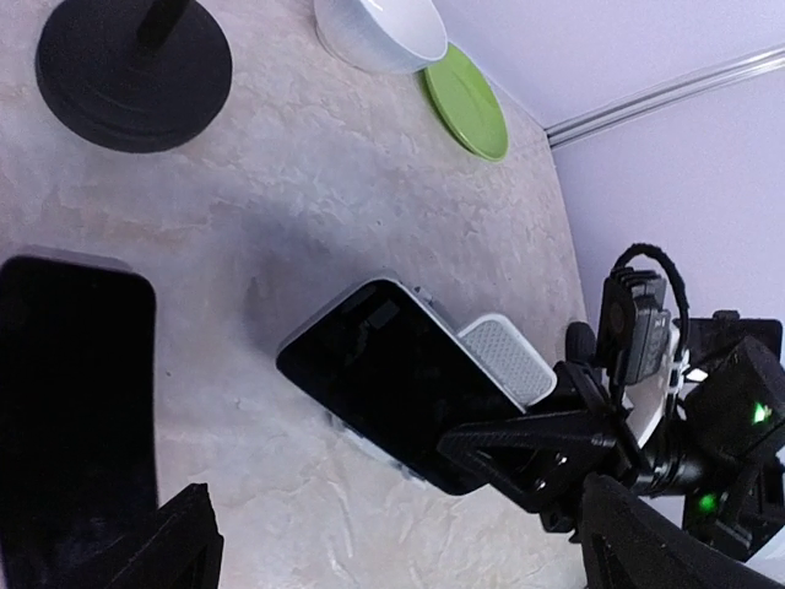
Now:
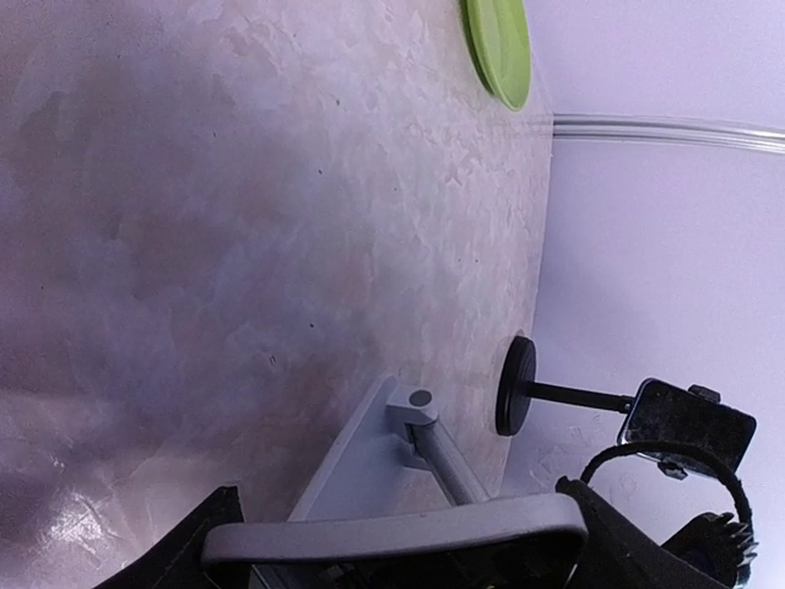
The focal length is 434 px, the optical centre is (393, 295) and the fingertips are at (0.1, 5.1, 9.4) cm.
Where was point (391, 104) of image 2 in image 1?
[409, 206]
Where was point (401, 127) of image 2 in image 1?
[421, 216]
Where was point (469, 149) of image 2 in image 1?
[475, 204]
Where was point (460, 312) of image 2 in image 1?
[508, 319]
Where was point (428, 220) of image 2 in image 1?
[461, 266]
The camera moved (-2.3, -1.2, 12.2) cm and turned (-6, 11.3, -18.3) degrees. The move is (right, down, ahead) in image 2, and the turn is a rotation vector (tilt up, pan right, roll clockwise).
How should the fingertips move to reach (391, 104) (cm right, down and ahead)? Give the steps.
Same point in image 1: (409, 206)
Lens distortion: too large to triangulate
Depth ≈ 19.7 cm
Right of the camera ≈ -0.1 cm
Down from the camera ≈ -9.2 cm
Offset = (right, down, depth) − fingertips = (-0.1, -9.2, 19.7) − (0.1, 5.1, 9.4) = (-0.2, -14.3, 10.3) cm
Between the fingers? no
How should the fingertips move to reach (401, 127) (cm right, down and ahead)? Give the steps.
Same point in image 1: (421, 216)
Lens distortion: too large to triangulate
Depth ≈ 20.8 cm
Right of the camera ≈ 0.4 cm
Down from the camera ≈ -8.5 cm
Offset = (right, down, depth) − fingertips = (0.4, -8.5, 20.8) − (0.1, 5.1, 9.4) = (0.3, -13.6, 11.4) cm
Between the fingers? no
